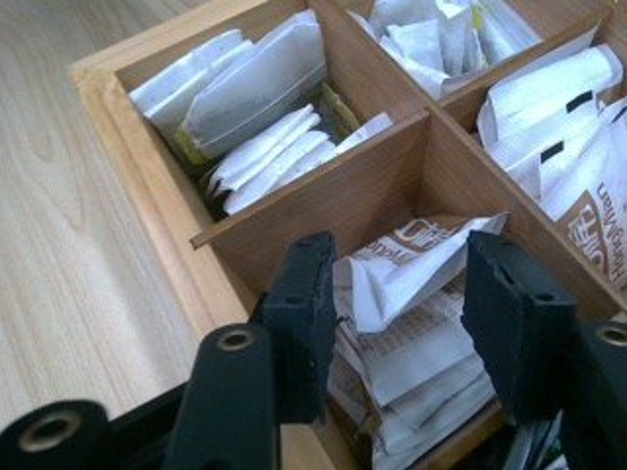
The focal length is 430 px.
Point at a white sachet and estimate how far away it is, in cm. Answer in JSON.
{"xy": [396, 271], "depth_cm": 11.9}
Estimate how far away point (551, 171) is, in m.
0.12
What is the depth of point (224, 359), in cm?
6.0
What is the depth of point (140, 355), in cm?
16.6
